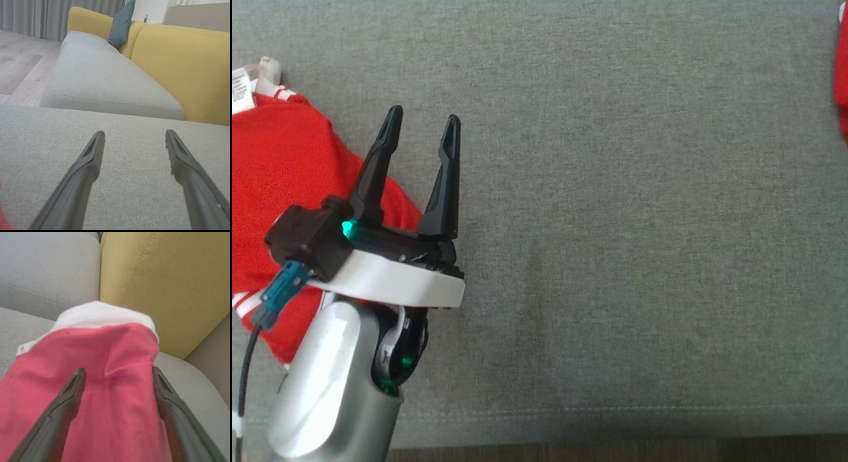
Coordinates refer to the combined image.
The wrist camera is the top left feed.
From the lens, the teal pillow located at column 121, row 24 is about 166.0 cm away.
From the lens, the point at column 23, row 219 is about 14.6 cm away.
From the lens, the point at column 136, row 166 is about 22.8 cm away.
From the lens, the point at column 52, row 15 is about 307.3 cm away.
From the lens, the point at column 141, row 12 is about 223.6 cm away.
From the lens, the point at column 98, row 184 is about 19.1 cm away.
